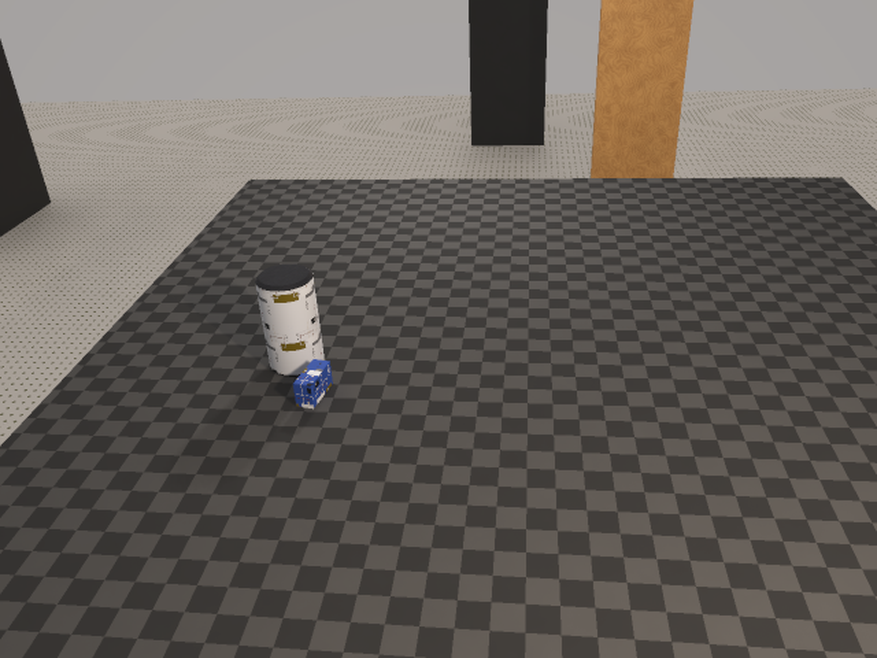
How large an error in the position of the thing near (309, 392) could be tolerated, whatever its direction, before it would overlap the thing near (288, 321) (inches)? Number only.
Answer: 0.7
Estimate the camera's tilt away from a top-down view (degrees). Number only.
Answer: 60
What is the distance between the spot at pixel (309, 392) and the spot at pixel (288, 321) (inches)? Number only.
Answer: 3.5
